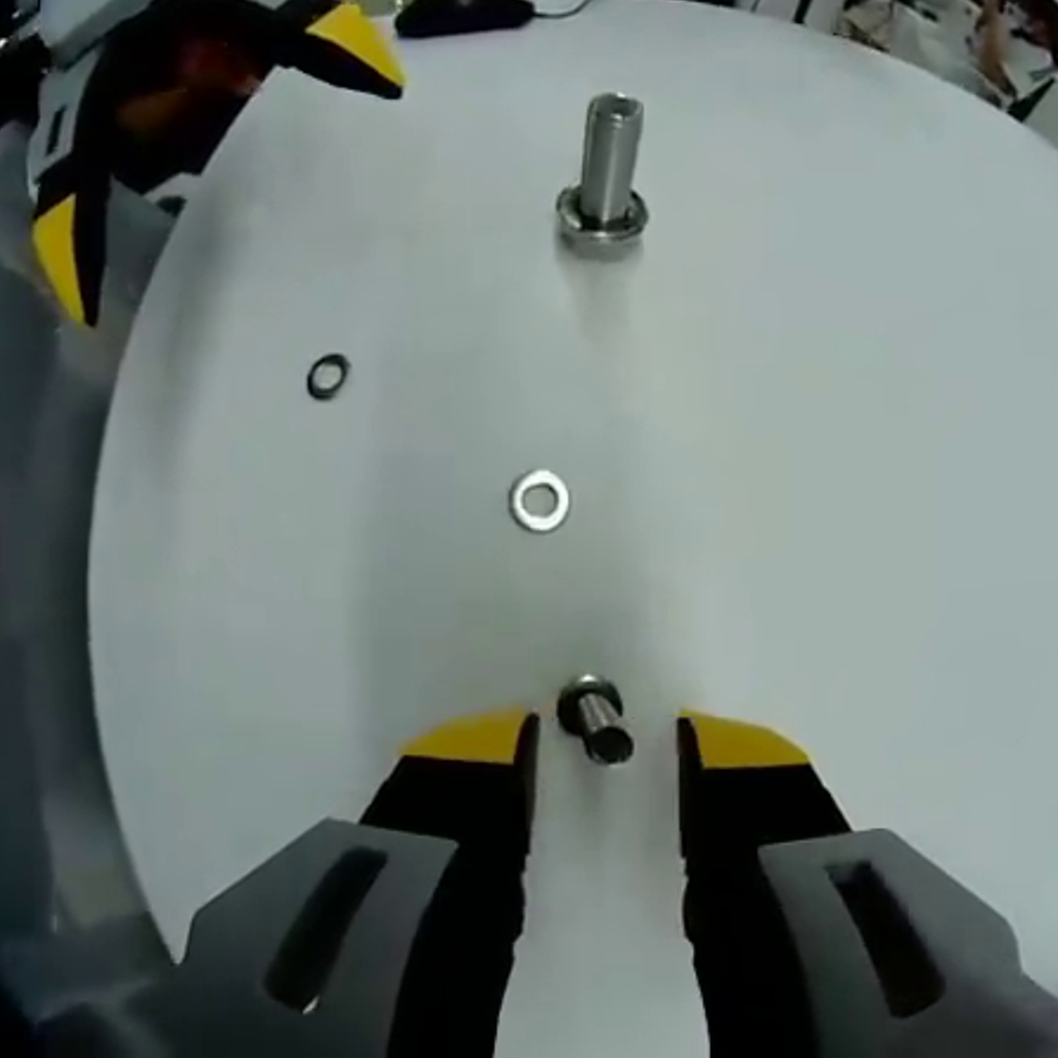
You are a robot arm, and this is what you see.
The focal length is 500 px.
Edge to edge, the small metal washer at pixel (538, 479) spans 1.9cm.
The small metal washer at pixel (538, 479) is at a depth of 16.3cm.
